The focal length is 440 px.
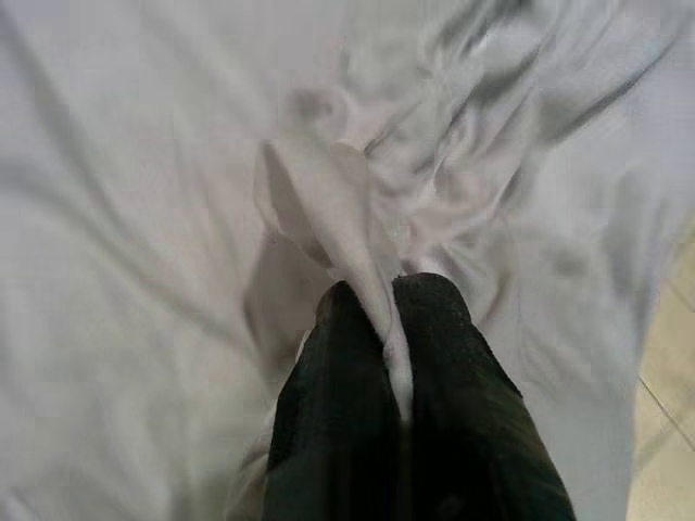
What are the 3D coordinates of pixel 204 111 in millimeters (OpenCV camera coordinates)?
(-55, -56, 164)

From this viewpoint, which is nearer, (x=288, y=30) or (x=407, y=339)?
(x=407, y=339)

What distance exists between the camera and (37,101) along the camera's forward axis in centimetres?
14.3

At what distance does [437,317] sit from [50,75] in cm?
15.5

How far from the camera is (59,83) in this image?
0.147 meters

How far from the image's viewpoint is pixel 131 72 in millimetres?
155

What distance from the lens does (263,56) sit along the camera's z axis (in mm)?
170

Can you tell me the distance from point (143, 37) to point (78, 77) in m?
0.027

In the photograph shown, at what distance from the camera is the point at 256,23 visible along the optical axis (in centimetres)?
16.9

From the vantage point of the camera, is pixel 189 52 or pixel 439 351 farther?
pixel 189 52

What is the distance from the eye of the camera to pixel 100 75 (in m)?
0.151

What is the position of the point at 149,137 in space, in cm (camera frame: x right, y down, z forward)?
(-7.3, -4.5, 15.9)

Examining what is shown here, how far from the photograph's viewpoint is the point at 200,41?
0.531 ft

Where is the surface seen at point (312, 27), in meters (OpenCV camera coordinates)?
(-0.016, -0.093, 0.173)

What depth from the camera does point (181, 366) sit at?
0.146 metres

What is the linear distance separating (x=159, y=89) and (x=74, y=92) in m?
0.027

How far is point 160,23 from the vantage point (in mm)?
159

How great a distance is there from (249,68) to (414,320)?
139 mm

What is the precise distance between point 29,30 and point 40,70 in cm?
1.6

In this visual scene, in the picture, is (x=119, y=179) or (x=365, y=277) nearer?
(x=365, y=277)
